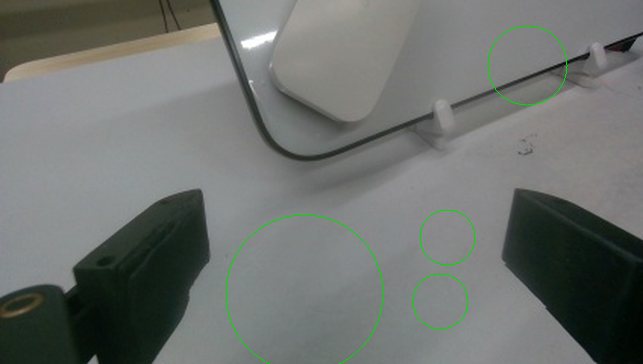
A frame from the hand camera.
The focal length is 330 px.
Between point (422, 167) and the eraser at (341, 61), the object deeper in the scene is point (422, 167).
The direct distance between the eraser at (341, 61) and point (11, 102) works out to 12 in.
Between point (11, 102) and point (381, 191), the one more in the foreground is point (381, 191).
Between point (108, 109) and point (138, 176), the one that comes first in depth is point (138, 176).
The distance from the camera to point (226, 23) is 7 in.
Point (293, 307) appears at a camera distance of 7 in.
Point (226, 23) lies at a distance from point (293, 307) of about 6 in.
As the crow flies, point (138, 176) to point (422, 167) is 8 in.
